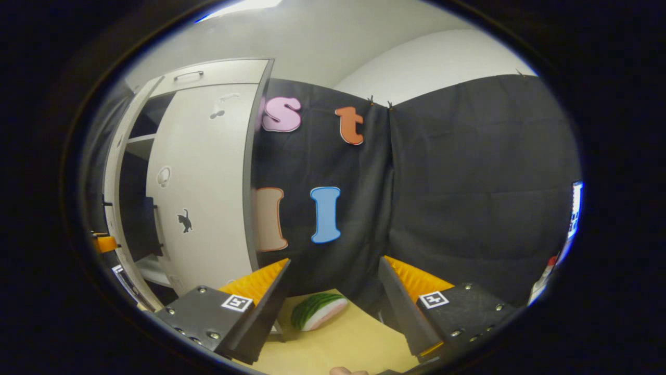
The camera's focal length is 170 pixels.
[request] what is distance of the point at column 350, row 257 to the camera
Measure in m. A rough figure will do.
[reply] Approximately 0.89 m.
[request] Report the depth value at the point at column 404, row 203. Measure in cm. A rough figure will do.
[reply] Depth: 91 cm.
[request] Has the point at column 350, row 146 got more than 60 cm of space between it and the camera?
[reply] Yes
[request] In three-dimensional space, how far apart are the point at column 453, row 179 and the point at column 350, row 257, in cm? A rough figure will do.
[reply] Around 73 cm.
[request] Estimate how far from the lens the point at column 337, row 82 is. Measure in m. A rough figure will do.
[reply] It's about 1.90 m away.
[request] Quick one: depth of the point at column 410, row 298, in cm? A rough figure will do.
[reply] About 7 cm.
